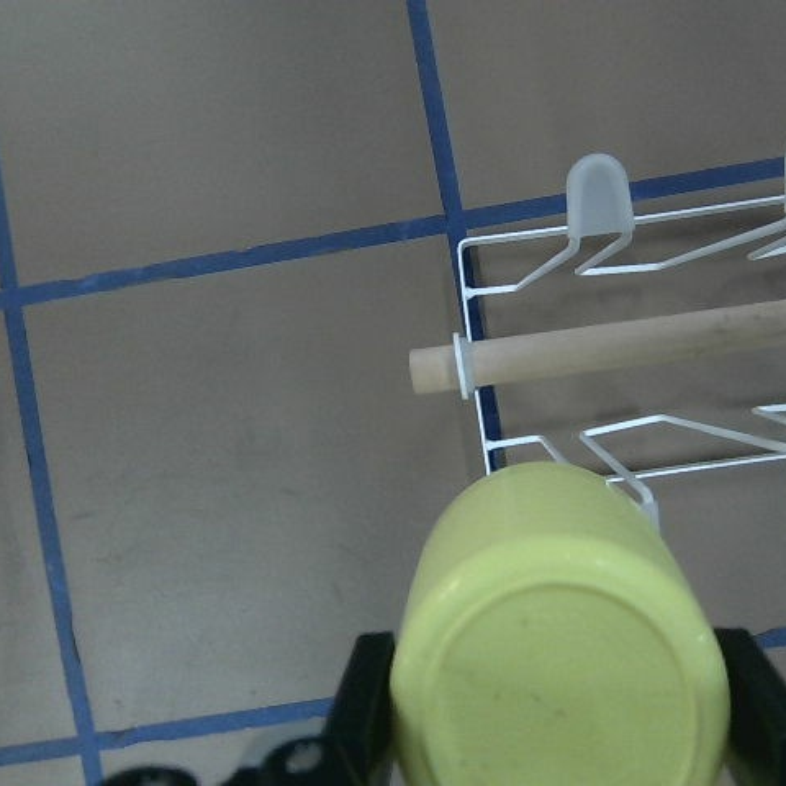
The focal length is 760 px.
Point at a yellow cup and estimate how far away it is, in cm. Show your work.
Position in the image: (559, 662)
Endpoints: (403, 623), (706, 623)
Apparent size = 706 - 403 = 303 px
Real size: about 5.3 cm
Depth = focal length * real size / apparent size = 760 * 5.3 / 303 = 13.3 cm
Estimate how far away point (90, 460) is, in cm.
39.9
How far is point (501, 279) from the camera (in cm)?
39.2
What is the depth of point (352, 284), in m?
0.395
